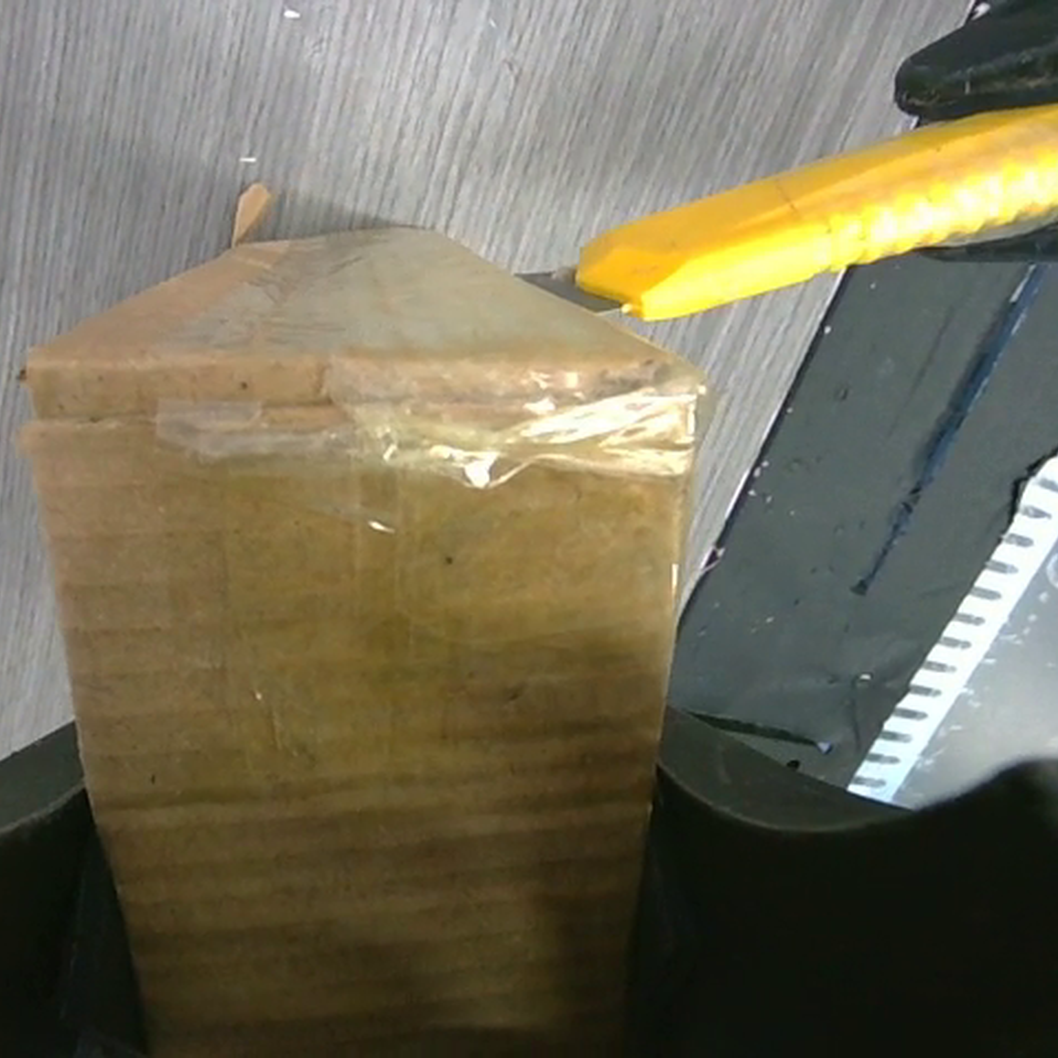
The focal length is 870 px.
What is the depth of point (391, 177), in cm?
22.5
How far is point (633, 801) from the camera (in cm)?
8.1
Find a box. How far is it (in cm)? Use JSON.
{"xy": [360, 483], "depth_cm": 6.7}
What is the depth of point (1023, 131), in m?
0.105
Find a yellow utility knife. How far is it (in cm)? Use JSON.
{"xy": [988, 175], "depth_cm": 10.5}
